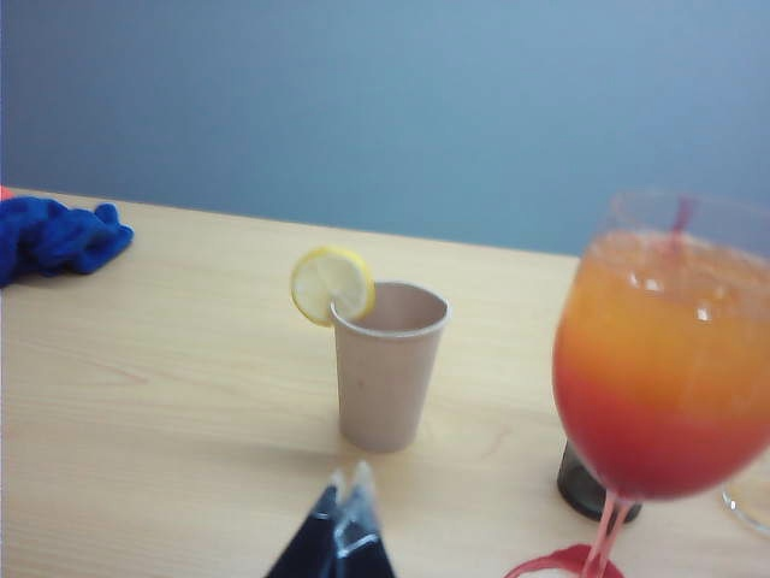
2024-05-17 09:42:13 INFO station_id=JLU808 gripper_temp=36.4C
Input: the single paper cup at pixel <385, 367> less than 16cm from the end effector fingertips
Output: no
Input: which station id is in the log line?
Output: JLU808
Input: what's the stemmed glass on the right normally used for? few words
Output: Serving drinks
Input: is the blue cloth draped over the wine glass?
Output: No, it's off to the left
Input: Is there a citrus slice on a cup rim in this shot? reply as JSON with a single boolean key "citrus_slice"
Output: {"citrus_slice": true}
